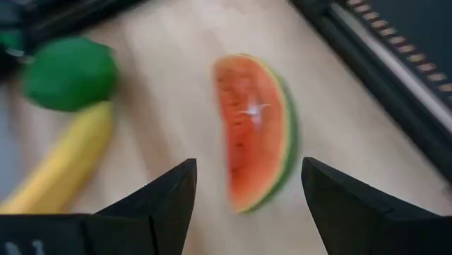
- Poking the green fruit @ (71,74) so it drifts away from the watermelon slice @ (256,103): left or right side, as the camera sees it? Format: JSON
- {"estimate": "right"}
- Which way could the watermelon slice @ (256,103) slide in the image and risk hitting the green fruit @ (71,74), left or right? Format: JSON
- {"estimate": "left"}
